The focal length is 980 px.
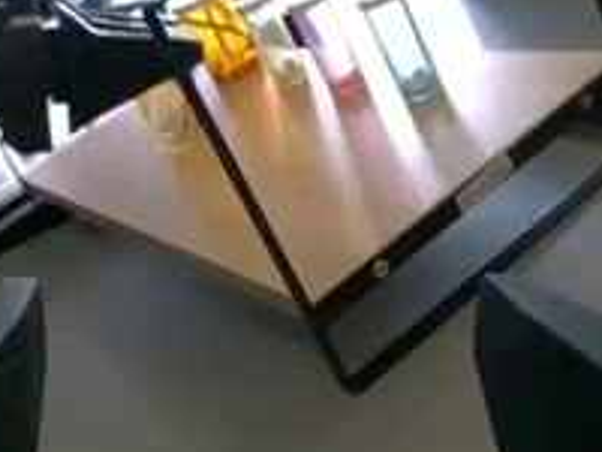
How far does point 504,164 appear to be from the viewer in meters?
0.438

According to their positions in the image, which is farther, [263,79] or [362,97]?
[263,79]

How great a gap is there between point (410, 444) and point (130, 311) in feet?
0.829

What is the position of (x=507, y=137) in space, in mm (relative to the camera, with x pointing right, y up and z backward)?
(91, 40, -449)

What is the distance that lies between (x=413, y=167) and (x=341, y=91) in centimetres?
14.0

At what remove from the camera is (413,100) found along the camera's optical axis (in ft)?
1.751

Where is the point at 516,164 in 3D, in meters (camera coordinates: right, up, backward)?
(0.093, 0.028, -0.443)

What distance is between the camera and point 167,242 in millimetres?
523

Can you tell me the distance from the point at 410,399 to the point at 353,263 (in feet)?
0.194

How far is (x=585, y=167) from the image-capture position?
1.595 ft

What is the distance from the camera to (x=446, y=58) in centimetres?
56.1

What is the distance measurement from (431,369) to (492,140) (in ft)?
0.365

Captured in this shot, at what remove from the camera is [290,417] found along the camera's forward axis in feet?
1.391

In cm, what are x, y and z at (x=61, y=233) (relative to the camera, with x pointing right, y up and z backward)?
(-18.7, -0.6, -75.0)

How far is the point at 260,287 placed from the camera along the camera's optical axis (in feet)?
1.441

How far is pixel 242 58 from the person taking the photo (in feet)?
2.329

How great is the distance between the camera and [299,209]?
1.580 feet

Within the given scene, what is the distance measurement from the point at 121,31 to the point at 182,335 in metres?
0.166

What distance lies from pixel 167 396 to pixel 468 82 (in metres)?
0.223
